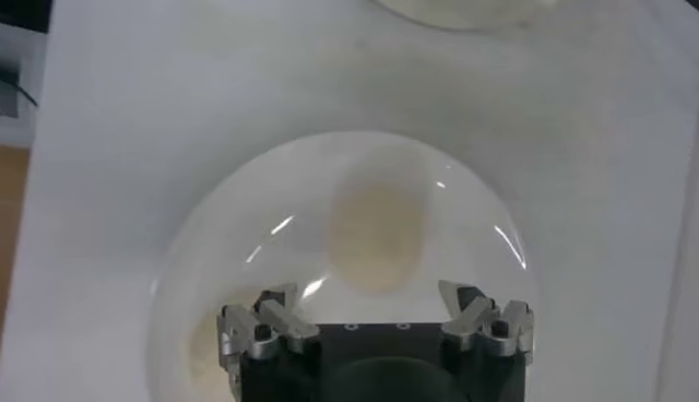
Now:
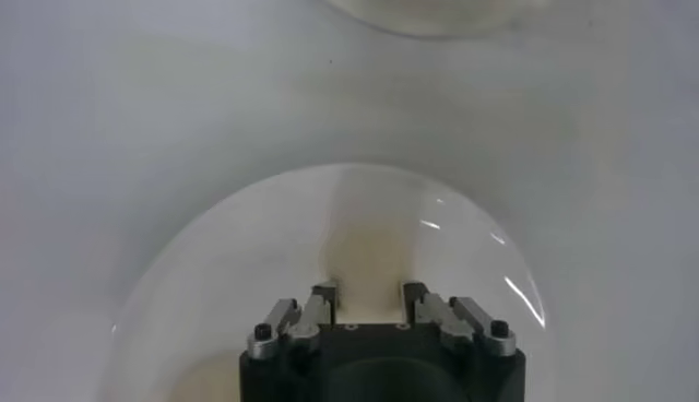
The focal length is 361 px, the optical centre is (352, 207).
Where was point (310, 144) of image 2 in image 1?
[339, 113]
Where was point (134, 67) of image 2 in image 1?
[192, 30]
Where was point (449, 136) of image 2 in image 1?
[459, 117]
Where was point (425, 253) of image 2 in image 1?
[430, 218]
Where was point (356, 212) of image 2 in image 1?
[374, 175]
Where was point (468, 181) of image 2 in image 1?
[472, 159]
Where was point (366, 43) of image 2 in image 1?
[394, 28]
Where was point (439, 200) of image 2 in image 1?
[447, 172]
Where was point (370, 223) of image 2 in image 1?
[386, 186]
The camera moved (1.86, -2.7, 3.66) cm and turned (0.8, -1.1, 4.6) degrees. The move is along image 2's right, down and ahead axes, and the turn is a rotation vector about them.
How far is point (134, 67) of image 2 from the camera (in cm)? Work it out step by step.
Same point in image 1: (192, 30)
Lens distortion: small
With the camera's turn undone = (192, 30) rotated by (-0.8, 1.1, -4.6) degrees = (188, 51)
Shift in x = 188 - 134 = 54 px
Pixels from centre = 188 - 352 = -164 px
Depth = (focal length × move right - pixels from centre × move ahead) / shift = (361 × 1.86 - (-164) × 3.66) / 54 = (671.46 - (-600.24)) / 54 = 1271.7 / 54 = 23.6 cm
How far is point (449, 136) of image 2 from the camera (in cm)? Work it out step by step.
Same point in image 1: (459, 117)
Lens distortion: small
With the camera's turn undone = (459, 117) rotated by (-0.8, 1.1, -4.6) degrees = (459, 113)
Shift in y = 113 - 136 = -23 px
Pixels from centre = 113 - 207 = -94 px
Depth = (focal length × move down - pixels from centre × move ahead) / shift = (361 × (-2.7) - (-94) × 3.66) / (-23) = (-974.7 - (-344.04)) / (-23) = -630.66 / (-23) = 27.4 cm
